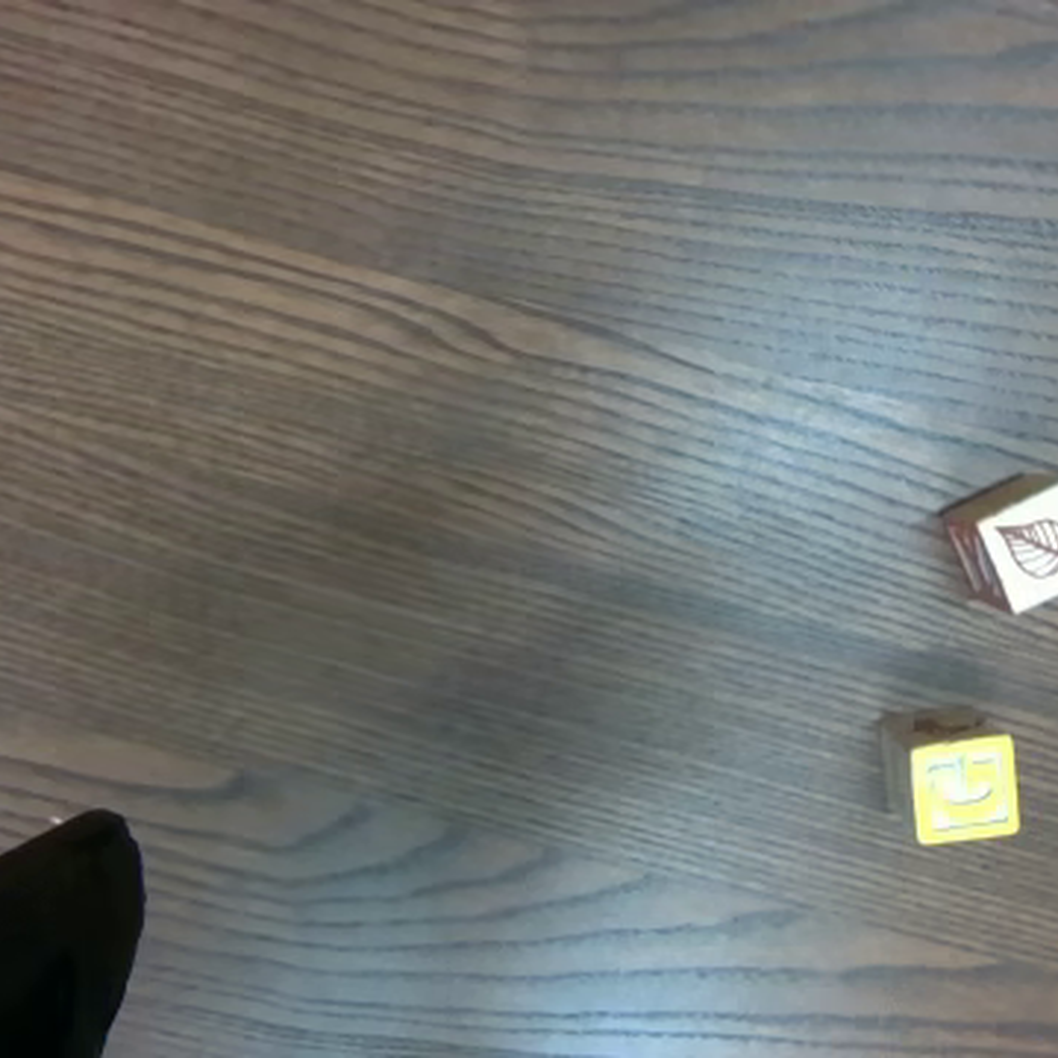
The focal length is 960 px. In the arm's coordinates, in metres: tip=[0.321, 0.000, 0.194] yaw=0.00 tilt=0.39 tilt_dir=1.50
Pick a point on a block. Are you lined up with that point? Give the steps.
Block: at (1021, 530)
Spot straight below the gripper: (602, 598)
Error right in the image ≈ 0.117 m
Error up in the image ≈ 0.023 m
Image right, in the arm's axes = (cos(yaw), sin(yaw)) = (cos(0.00), sin(0.00)) = (1.000, 0.000)
Image up, in the arm's axes = (-sin(yaw), cos(yaw)) = (0.000, 1.000)
Move = error right × image right + error up × image up = 0.117 × (1.000, 0.000) + 0.023 × (0.000, 1.000) = (0.117, 0.023) m
Goal = tip + move = (0.321, 0.000) + (0.117, 0.023) = (0.438, 0.023) m
Distance to move = √(0.117² + 0.023²) = 0.119 m
Lined up (within 0.02 m)? 0.119 ≥ 0.02, so no
